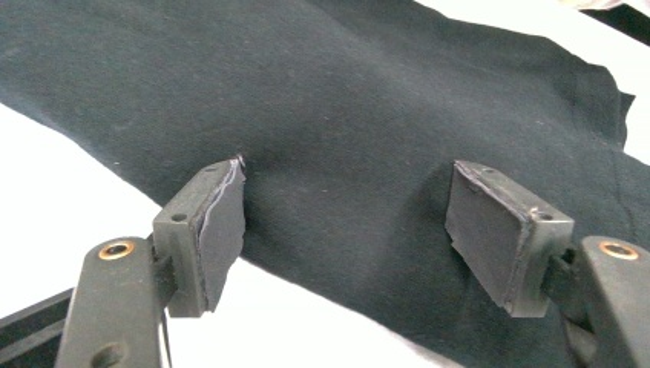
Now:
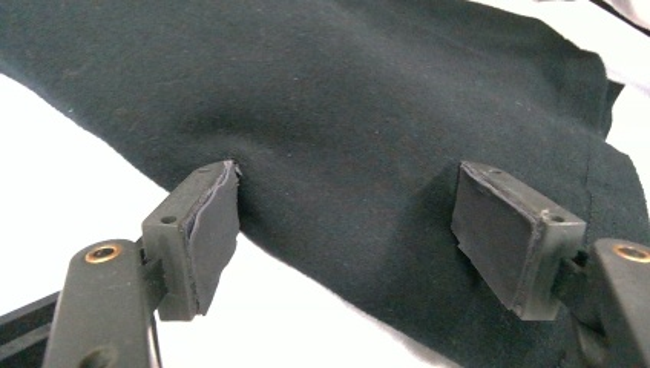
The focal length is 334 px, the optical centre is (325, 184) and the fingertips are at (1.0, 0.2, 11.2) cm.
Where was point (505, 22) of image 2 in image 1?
[512, 41]
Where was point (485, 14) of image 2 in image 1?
[492, 35]
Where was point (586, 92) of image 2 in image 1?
[600, 105]
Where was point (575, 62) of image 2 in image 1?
[584, 76]
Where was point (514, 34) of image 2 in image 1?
[522, 52]
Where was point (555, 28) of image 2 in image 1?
[562, 45]
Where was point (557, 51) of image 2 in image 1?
[565, 66]
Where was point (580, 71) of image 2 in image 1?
[590, 84]
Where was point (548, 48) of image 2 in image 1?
[556, 64]
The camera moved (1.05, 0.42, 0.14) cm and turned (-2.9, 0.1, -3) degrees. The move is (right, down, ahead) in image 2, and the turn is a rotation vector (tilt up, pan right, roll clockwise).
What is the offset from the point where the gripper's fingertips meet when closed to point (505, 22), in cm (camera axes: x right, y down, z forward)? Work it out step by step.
Same point in image 1: (512, 41)
Lens distortion: small
With the camera's turn undone = (512, 41) rotated by (2.9, -0.1, 3) degrees = (523, 31)
Shift in x = 523 − 505 = 18 px
Pixels from centre = 523 − 325 = 198 px
Depth = (focal length × move right − pixels from centre × move ahead) / shift = (334 × 1.05 − 198 × 0.14) / 18 = (350.7 − 27.72) / 18 = 322.98 / 18 = 17.9 cm
Right of the camera ≈ 9.8 cm
Down from the camera ≈ -8.8 cm
From the fingertips = (right, down, depth) − fingertips = (9.8, -8.8, 17.9) − (1.0, 0.2, 11.2) = (8.8, -9.0, 6.7) cm
Would the fingertips close on that exact spot? no
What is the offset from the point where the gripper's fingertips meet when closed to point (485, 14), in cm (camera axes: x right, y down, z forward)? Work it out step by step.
Same point in image 1: (492, 35)
Lens distortion: small
With the camera's turn undone = (492, 35) rotated by (2.9, -0.1, 3) degrees = (503, 24)
Shift in x = 503 − 485 = 18 px
Pixels from centre = 503 − 325 = 178 px
Depth = (focal length × move right − pixels from centre × move ahead) / shift = (334 × 1.05 − 178 × 0.14) / 18 = (350.7 − 24.92) / 18 = 325.78 / 18 = 18.1 cm
Right of the camera ≈ 8.8 cm
Down from the camera ≈ -9.3 cm
From the fingertips = (right, down, depth) − fingertips = (8.8, -9.3, 18.1) − (1.0, 0.2, 11.2) = (7.8, -9.5, 6.9) cm
Would the fingertips close on that exact spot? no
